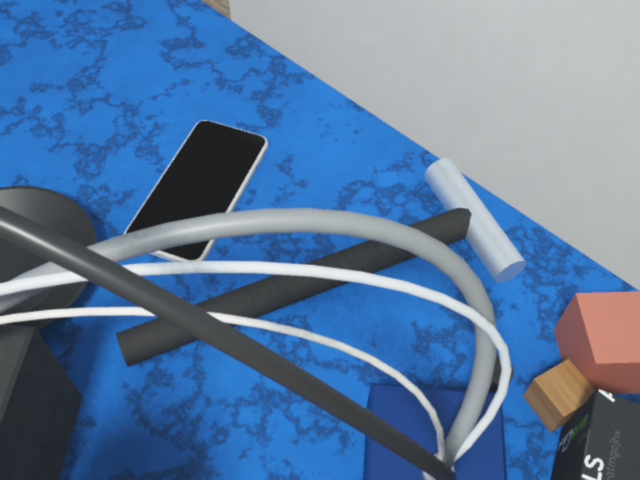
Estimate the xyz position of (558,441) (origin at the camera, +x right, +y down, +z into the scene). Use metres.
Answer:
(0.159, 0.134, 0.464)

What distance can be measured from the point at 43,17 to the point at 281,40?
47.8 cm

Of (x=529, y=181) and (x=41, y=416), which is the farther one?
(x=529, y=181)

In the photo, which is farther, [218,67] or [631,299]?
[218,67]

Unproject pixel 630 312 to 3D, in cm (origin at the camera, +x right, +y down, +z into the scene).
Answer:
(20.6, 4.8, 46.3)

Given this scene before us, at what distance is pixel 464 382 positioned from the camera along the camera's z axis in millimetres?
488

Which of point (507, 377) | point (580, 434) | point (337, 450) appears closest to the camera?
point (507, 377)

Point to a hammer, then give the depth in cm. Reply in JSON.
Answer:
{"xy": [358, 257], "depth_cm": 51.7}

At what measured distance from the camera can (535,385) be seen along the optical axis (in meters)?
0.46

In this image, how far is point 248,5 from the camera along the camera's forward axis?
1.13 meters

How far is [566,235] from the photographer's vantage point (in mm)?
928

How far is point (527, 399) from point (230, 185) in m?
0.28

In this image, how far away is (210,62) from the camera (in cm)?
67.3

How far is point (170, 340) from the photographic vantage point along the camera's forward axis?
0.48 metres

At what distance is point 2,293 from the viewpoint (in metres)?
0.29

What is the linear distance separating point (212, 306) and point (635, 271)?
0.61 meters

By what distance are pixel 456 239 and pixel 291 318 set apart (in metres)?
0.14

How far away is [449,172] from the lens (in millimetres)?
563

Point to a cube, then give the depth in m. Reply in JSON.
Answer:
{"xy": [558, 394], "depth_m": 0.453}
